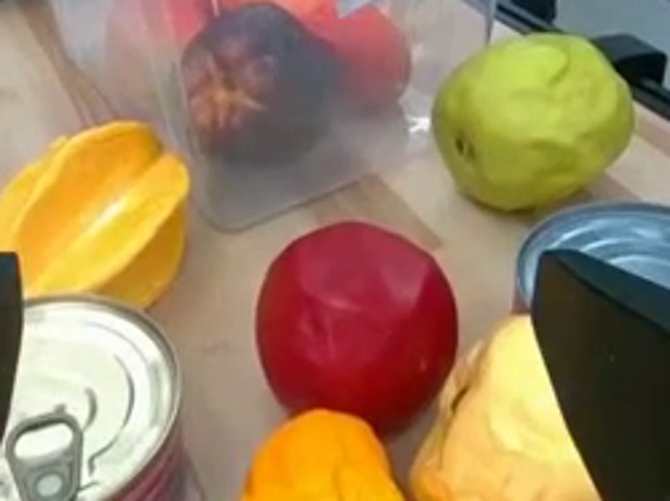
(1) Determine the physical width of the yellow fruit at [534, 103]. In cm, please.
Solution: 7.4 cm.
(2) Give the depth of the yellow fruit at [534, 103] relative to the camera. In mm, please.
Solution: 332 mm.
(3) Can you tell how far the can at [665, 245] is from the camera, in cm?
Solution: 29.9 cm.
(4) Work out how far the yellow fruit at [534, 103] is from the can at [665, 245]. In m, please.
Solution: 0.069 m.
